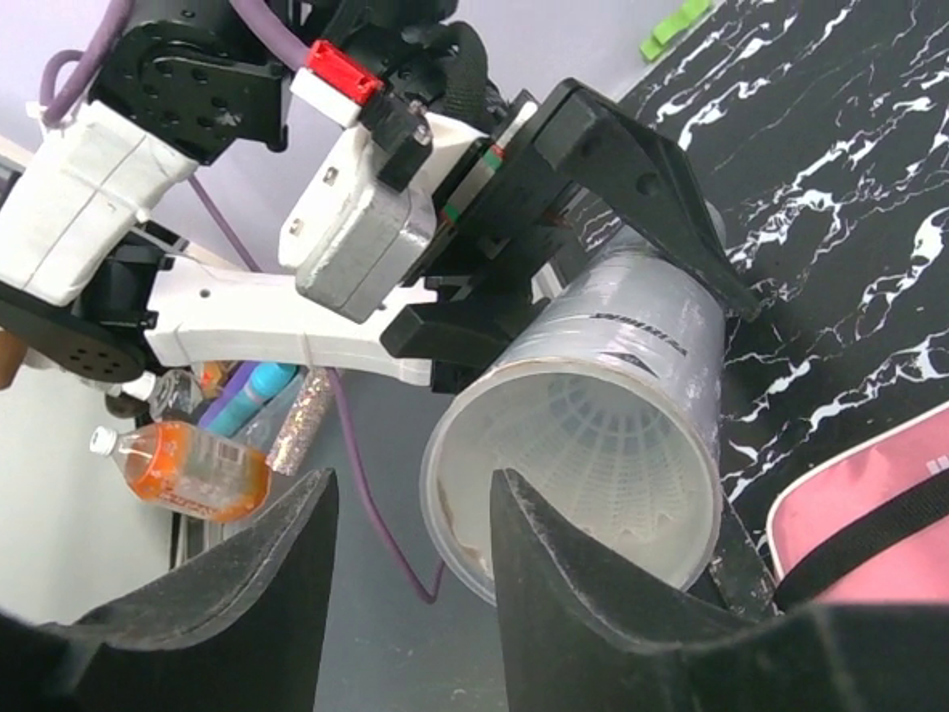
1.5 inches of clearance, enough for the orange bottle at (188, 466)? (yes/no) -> No
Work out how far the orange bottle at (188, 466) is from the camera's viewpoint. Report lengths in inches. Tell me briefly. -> About 30.5 inches.
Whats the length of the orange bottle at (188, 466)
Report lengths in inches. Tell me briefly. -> Roughly 8.0 inches at its longest.
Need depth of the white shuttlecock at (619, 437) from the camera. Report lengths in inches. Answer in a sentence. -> I'd estimate 7.2 inches.
